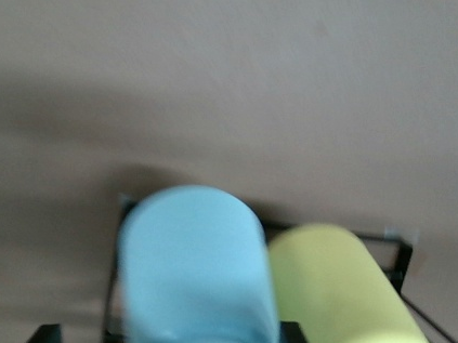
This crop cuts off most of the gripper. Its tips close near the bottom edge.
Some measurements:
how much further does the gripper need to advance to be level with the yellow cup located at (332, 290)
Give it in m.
0.032 m
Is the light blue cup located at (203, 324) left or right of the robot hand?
right
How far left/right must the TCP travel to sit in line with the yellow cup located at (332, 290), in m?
right 0.073 m
